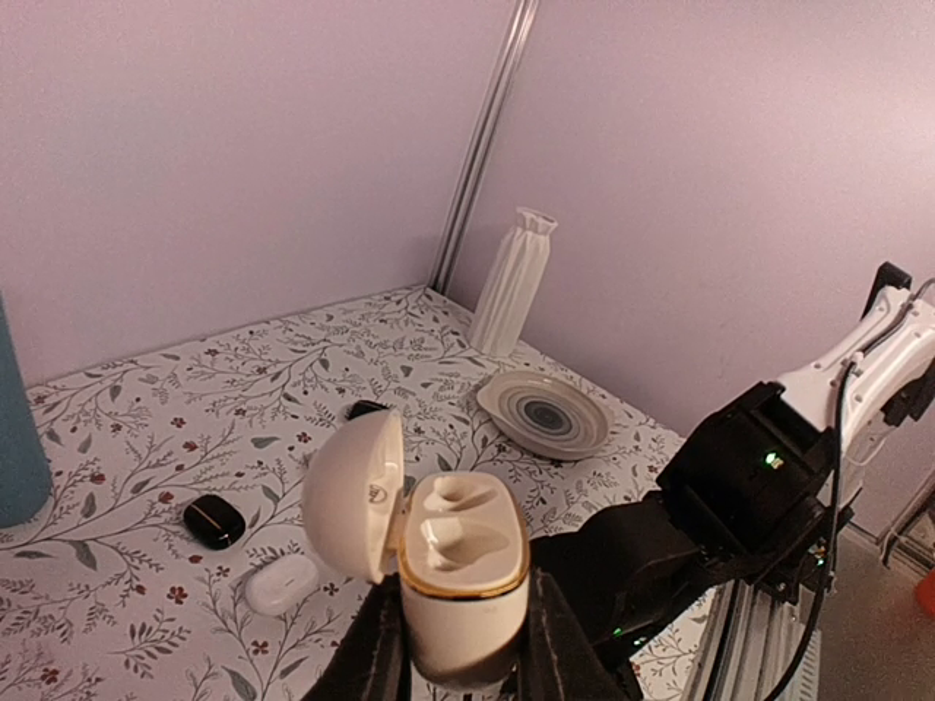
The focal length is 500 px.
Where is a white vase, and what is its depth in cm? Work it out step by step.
Pixel: (512, 285)
Edge pixels: (486, 352), (539, 213)
Apparent span = sqrt((539 - 486)^2 + (352 - 213)^2) = 149 px
Physical span ≈ 24.1 cm
Depth = focal length * physical span / apparent span = 500 * 24.1 / 149 = 80.9 cm
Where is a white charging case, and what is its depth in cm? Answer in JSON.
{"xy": [456, 536], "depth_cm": 8.2}
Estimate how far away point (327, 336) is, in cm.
72.3
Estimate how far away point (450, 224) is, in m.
0.97
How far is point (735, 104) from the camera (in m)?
0.64
